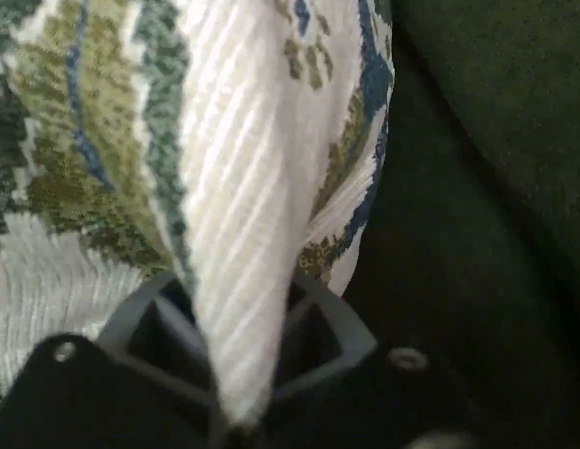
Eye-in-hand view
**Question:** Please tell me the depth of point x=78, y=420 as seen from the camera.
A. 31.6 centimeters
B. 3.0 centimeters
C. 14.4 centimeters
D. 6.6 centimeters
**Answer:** D

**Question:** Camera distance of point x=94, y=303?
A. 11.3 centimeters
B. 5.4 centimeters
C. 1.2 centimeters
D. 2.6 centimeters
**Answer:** A

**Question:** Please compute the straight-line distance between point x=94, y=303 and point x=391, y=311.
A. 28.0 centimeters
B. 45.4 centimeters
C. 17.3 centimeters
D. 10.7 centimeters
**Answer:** C

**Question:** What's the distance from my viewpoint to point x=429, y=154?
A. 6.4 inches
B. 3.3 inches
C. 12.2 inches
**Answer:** C

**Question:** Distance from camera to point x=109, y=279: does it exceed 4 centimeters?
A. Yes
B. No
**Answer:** A

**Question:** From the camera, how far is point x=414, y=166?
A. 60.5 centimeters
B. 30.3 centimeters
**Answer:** B

